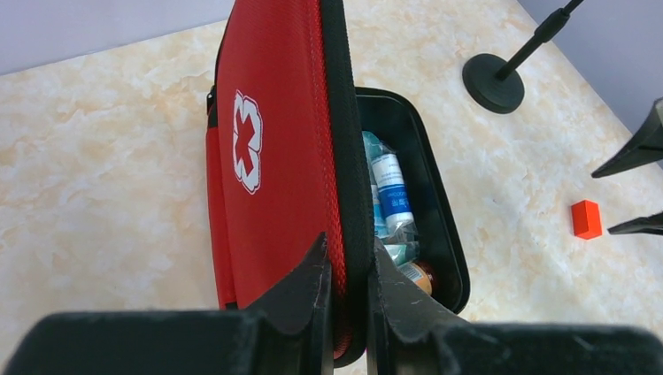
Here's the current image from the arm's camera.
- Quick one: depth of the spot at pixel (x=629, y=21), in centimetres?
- Looks like 65.4 cm.
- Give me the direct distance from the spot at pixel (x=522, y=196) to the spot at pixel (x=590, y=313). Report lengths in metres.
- Looks like 0.179 m.
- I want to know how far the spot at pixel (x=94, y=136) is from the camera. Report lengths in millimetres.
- Maybe 407 mm.
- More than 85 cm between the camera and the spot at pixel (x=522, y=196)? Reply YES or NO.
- NO
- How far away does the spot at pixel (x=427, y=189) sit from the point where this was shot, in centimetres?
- Roughly 40.3 cm from the viewpoint.
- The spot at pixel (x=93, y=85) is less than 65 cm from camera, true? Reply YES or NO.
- YES
